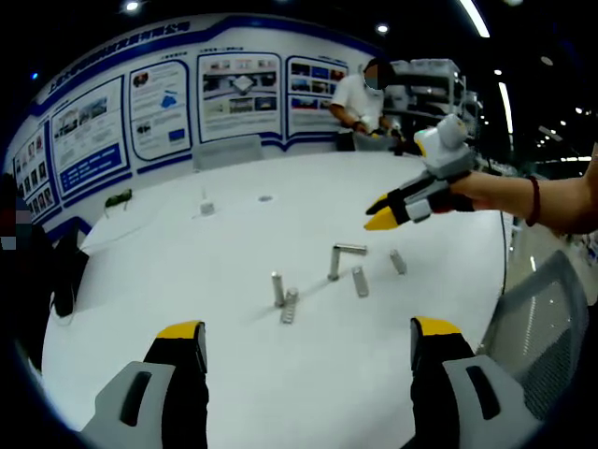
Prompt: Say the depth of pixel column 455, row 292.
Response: ~9.8 inches

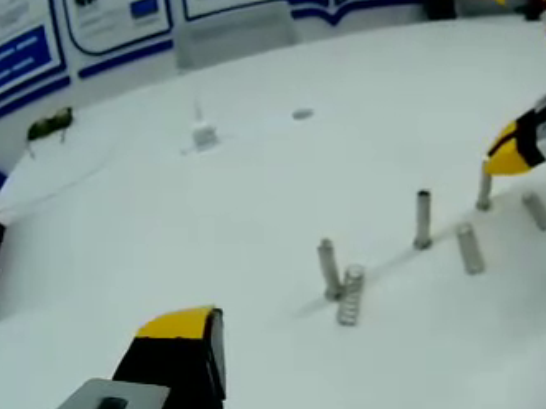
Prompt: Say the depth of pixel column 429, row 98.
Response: ~21.4 inches

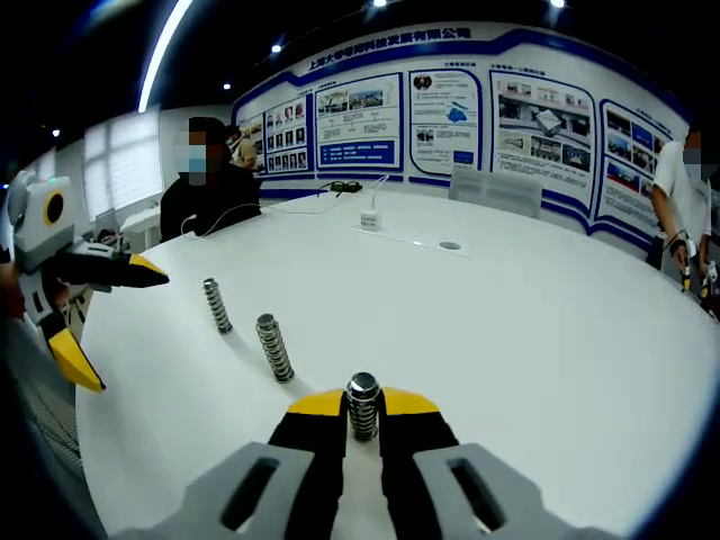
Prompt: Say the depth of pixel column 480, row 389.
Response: ~5.9 inches

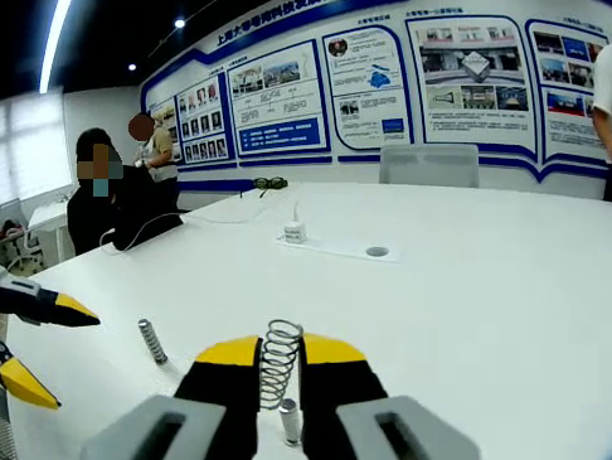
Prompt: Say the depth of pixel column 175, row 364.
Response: ~9.4 inches

